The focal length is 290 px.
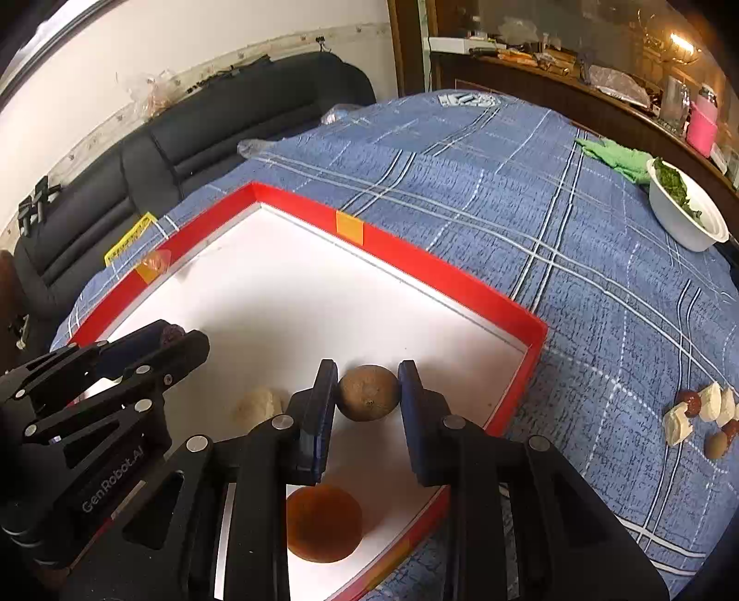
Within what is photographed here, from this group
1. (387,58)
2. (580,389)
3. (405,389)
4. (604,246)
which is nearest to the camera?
(405,389)

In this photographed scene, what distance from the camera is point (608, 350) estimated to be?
126mm

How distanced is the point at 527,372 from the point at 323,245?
0.505 ft

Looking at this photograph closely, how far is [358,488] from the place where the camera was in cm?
10.6

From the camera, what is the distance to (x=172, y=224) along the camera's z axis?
0.249m

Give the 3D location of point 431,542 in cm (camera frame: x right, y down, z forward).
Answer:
(2.9, 10.5, 8.8)

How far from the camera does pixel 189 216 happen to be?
25.4 cm

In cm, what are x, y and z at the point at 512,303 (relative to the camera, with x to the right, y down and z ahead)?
(7.1, 0.0, 12.5)

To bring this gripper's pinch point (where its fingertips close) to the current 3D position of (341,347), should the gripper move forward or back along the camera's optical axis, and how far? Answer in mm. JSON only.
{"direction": "forward", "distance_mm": 20}

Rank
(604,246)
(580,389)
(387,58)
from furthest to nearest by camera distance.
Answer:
(387,58)
(604,246)
(580,389)

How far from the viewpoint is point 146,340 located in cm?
12.2

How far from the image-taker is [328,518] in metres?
0.078

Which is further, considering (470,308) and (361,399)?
(470,308)

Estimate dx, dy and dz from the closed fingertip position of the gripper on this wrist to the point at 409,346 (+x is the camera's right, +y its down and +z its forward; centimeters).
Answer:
(2.2, -1.4, 1.7)

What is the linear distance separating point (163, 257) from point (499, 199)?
11.33 inches

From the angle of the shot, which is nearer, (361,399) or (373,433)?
(361,399)

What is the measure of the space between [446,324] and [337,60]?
4.053 ft

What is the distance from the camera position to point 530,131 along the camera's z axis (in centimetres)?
31.7

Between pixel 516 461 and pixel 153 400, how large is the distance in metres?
0.120

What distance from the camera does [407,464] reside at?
0.111 meters

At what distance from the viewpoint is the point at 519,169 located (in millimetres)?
251

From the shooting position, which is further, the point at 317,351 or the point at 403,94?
the point at 403,94

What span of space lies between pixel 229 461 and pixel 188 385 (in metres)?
0.105

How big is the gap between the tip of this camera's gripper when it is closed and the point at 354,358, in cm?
1.9

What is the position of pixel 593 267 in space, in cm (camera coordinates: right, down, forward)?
(17.3, -2.6, 16.4)

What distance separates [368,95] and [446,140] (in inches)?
39.53

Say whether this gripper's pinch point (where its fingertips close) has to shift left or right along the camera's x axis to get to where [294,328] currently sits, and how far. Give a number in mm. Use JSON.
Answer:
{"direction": "left", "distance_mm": 42}
